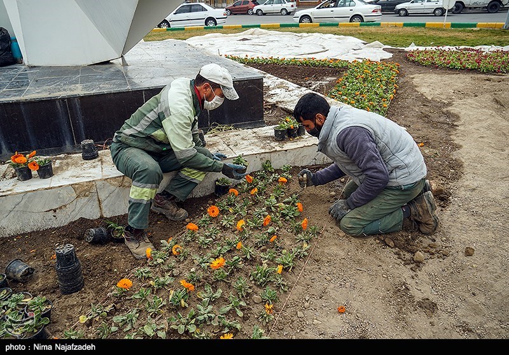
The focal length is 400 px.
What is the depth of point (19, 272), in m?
3.074
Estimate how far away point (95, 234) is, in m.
3.482
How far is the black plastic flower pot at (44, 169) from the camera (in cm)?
369.1
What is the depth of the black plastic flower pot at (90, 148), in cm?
408.8
